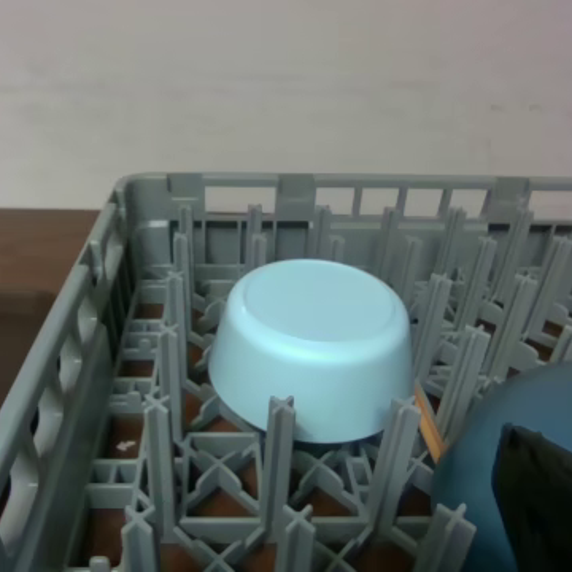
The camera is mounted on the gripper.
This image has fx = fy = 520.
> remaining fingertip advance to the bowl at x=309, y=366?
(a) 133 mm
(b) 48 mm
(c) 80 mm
(a) 133 mm
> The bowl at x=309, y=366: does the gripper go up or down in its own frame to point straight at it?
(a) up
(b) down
(b) down
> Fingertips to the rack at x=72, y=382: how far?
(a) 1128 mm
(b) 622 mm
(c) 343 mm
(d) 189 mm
(d) 189 mm
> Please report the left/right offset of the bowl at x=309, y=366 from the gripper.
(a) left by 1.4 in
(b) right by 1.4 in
(b) right by 1.4 in
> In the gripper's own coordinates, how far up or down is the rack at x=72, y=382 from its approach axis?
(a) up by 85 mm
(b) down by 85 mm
(b) down by 85 mm
